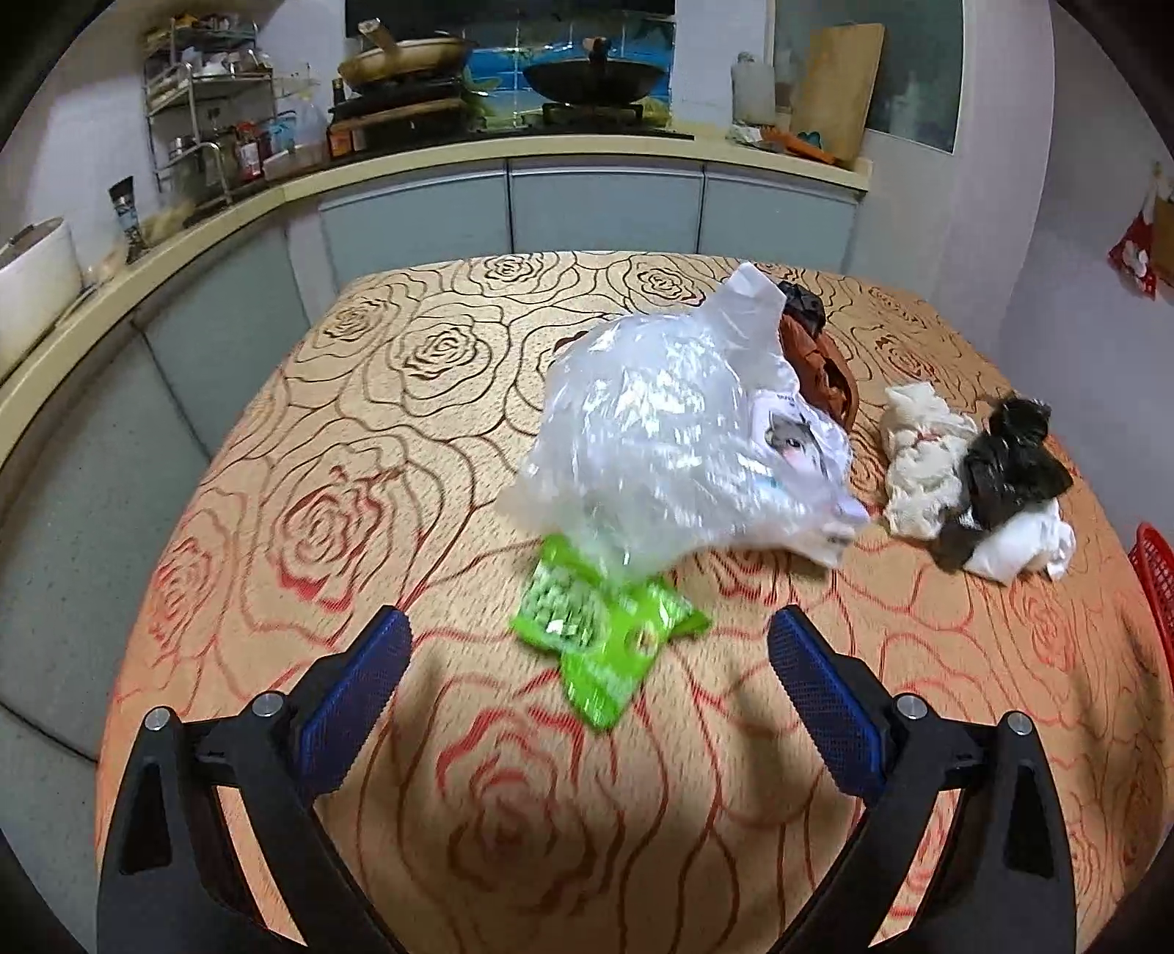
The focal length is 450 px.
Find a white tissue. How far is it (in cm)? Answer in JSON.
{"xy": [925, 456], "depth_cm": 17.1}
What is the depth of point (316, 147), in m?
0.731
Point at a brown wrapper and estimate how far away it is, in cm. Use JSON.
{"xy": [822, 353], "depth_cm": 20.0}
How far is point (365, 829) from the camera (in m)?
0.097
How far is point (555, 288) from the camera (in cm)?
34.0
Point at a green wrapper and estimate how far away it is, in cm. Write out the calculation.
Pixel: (602, 646)
Opposite edges: (537, 564), (648, 672)
Apparent size = sqrt((648 - 537)^2 + (672 - 564)^2) = 155 px
Actual size ≈ 4.8 cm
Depth = focal length * actual size / apparent size = 450 * 4.8 / 155 = 13.9 cm
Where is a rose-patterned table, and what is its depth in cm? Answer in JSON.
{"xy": [367, 441], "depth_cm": 21.5}
